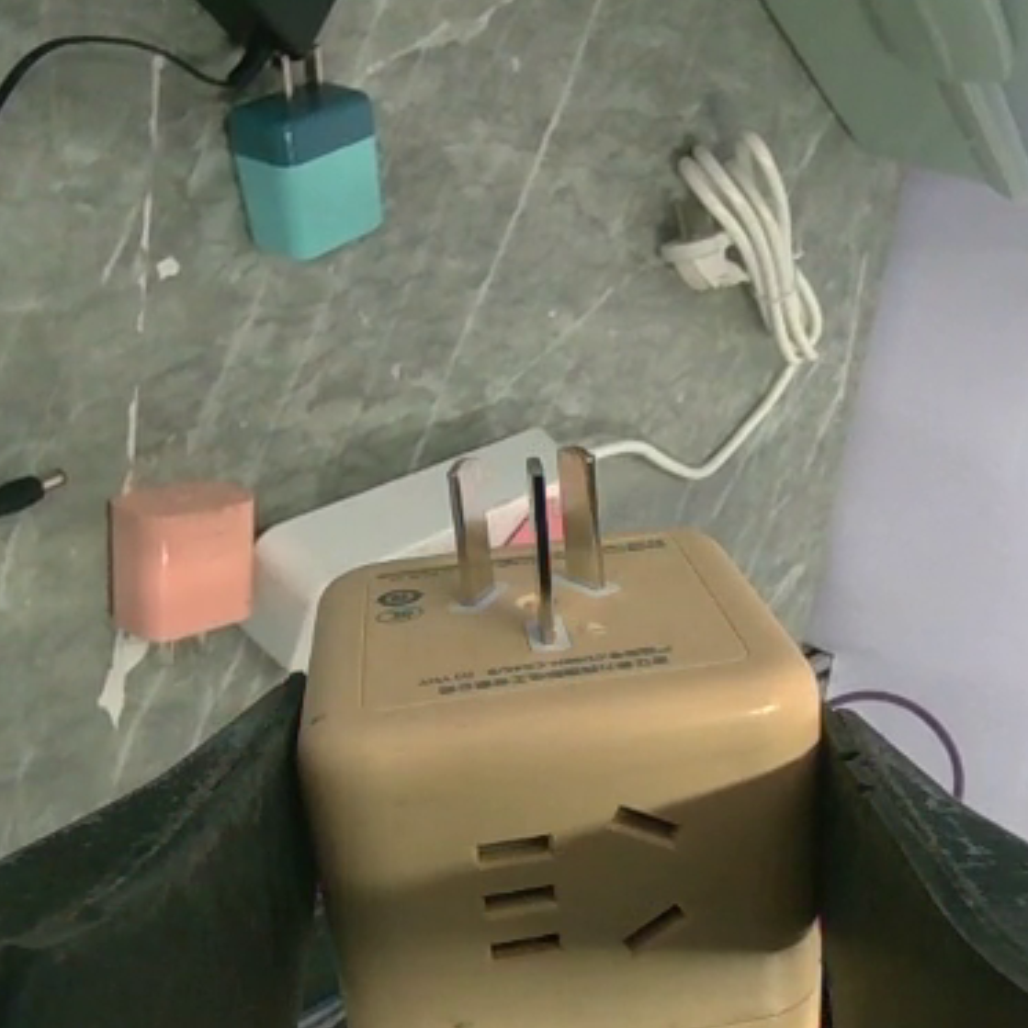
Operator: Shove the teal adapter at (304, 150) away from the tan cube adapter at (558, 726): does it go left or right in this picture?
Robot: Left
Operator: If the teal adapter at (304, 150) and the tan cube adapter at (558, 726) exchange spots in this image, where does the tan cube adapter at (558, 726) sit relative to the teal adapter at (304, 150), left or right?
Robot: Left
